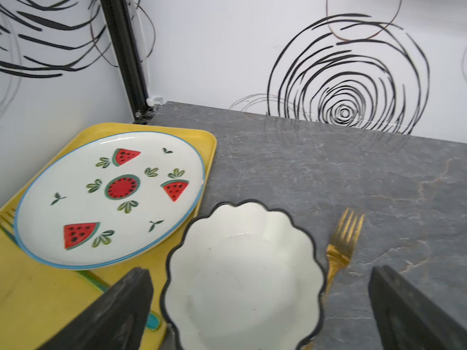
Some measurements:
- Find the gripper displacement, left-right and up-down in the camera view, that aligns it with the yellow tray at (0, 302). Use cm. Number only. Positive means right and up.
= -23.4, -12.8
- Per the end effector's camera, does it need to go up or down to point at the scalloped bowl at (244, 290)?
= down
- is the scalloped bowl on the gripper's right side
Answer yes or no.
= no
